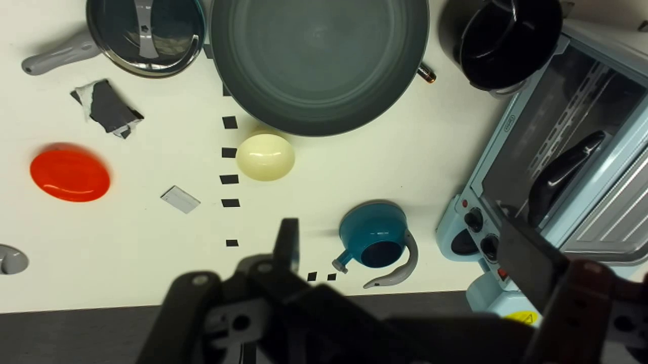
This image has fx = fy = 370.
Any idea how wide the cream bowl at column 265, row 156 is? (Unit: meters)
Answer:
~0.080 m
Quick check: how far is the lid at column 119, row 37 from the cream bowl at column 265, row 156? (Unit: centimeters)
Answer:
~22.3 cm
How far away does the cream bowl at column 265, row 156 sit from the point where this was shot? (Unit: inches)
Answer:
~20.9 in
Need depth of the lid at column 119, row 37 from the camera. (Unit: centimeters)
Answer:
~39.8 cm
